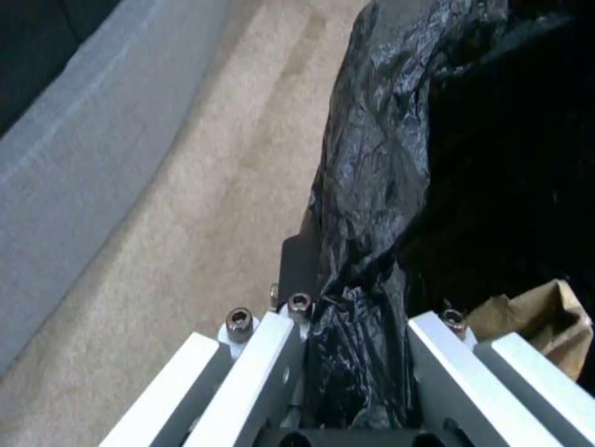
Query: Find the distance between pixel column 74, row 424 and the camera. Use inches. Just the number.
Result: 15
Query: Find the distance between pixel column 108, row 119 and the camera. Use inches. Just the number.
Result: 15
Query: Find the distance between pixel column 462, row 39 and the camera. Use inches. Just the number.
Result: 5
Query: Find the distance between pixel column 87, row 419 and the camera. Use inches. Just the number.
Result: 15
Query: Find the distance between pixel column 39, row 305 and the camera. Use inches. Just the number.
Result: 15
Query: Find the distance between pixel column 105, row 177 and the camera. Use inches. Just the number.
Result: 16
